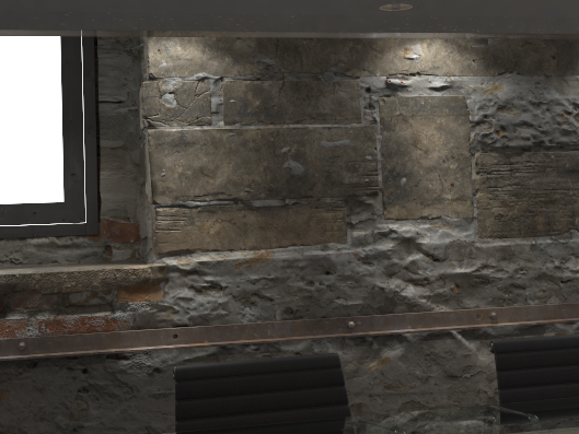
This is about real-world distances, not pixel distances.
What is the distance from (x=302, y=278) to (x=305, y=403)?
902mm

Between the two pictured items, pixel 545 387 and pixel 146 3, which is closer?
pixel 146 3

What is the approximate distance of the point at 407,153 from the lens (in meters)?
3.67

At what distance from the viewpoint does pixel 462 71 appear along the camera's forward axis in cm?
371

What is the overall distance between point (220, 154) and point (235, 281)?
0.46 m

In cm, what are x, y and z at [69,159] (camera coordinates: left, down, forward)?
(85, -23, 379)

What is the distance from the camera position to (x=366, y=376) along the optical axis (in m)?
3.64

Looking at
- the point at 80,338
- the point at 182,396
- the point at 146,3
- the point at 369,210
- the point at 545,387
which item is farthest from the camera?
the point at 369,210

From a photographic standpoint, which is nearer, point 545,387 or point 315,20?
point 315,20

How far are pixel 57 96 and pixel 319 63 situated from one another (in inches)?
41.0

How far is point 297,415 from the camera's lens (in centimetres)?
271

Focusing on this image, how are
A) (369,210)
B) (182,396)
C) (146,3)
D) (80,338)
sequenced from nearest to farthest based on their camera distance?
(146,3) → (182,396) → (80,338) → (369,210)

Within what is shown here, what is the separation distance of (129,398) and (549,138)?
73.3 inches

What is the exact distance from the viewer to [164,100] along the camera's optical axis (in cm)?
350

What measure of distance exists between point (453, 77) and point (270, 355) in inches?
49.9

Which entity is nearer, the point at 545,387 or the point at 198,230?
the point at 545,387

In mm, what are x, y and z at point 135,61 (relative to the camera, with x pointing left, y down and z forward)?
(609, -615, 3836)

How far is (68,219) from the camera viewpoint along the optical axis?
3.79 m

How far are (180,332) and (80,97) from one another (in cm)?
102

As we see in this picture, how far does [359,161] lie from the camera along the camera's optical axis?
363 centimetres

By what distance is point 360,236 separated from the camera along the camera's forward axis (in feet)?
11.9

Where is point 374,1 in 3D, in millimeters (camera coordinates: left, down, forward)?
(-184, -464, 2061)

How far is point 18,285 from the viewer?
133 inches
